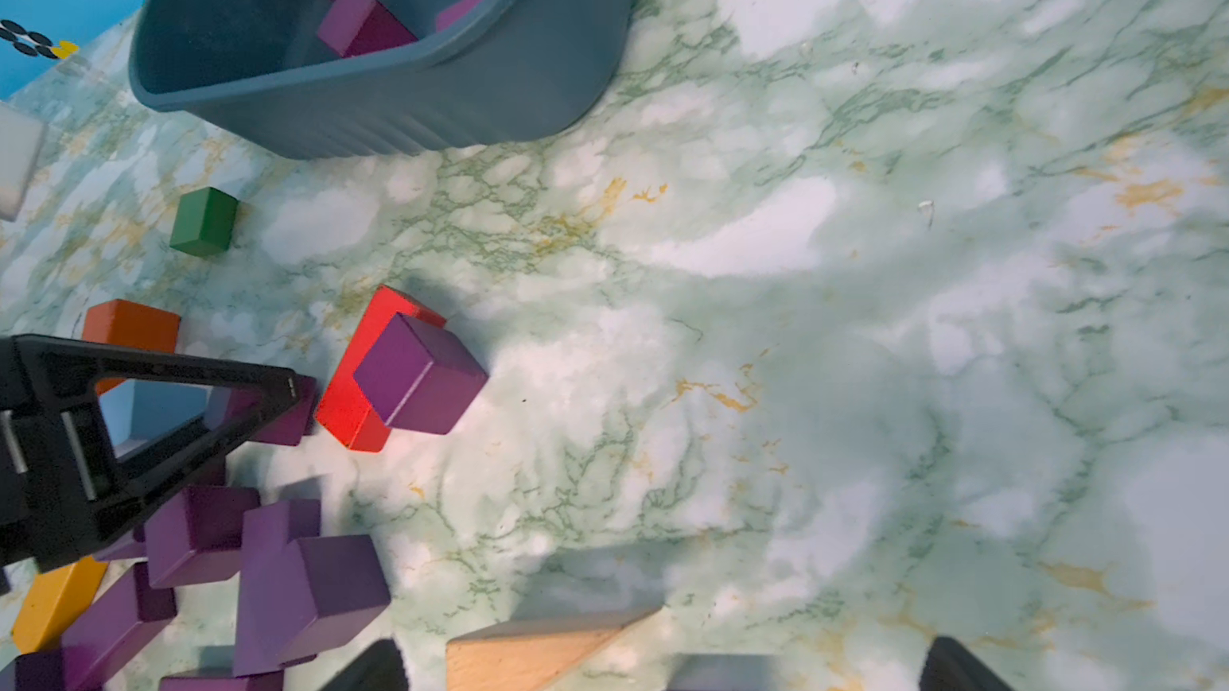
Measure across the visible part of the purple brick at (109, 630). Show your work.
Real size: about 3.2 cm
Edges: (88, 608), (134, 656)
Apparent size = sqrt((134 - 88)^2 + (656 - 608)^2) = 66 px
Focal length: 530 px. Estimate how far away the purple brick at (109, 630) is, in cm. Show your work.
Distance from the camera = focal length * real size / apparent size = 530 * 3.2 / 66 = 25.7 cm
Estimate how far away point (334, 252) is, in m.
0.26
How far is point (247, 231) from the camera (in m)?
0.29
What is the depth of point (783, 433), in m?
0.16
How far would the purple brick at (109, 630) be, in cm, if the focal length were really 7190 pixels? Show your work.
Distance from the camera = focal length * real size / apparent size = 7190 * 3.2 / 66 = 348.6 cm
